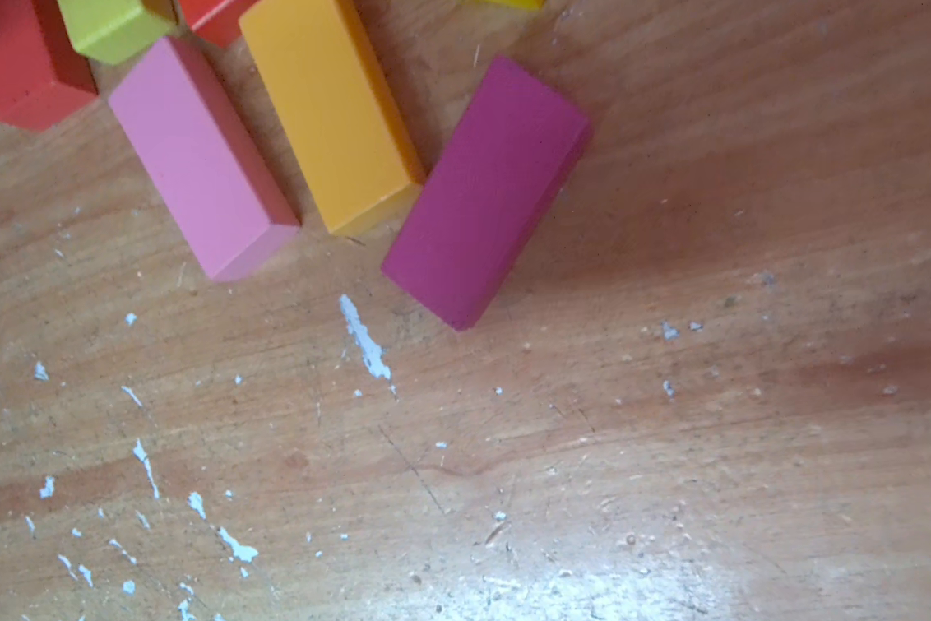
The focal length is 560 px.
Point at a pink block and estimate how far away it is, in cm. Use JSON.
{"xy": [173, 110], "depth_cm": 16.5}
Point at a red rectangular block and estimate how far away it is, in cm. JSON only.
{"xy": [37, 76], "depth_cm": 17.6}
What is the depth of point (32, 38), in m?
0.175
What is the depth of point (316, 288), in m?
0.179
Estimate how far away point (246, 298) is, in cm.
18.7
